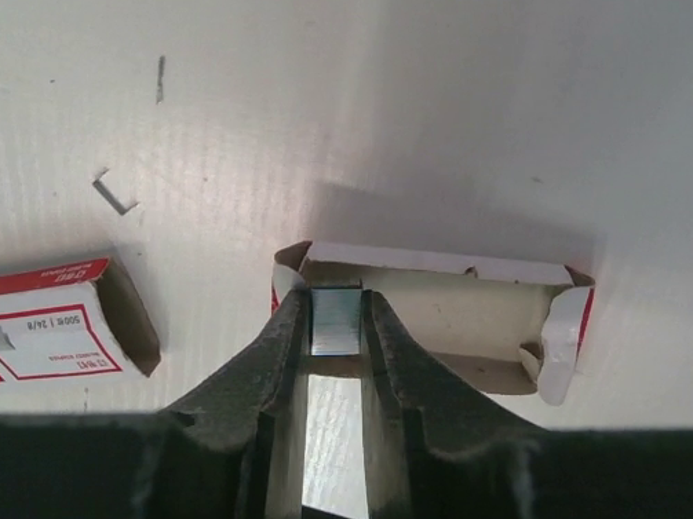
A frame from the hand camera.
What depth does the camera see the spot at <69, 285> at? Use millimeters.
Around 171 millimeters.
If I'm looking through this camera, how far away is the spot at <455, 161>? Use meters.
Approximately 0.145 meters.
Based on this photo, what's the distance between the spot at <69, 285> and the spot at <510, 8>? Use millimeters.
The distance is about 139 millimeters.
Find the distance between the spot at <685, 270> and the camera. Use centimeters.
14.7 centimeters from the camera.
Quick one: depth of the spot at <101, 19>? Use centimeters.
The depth is 14.5 centimeters.
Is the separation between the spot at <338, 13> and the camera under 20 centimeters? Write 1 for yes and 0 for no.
1
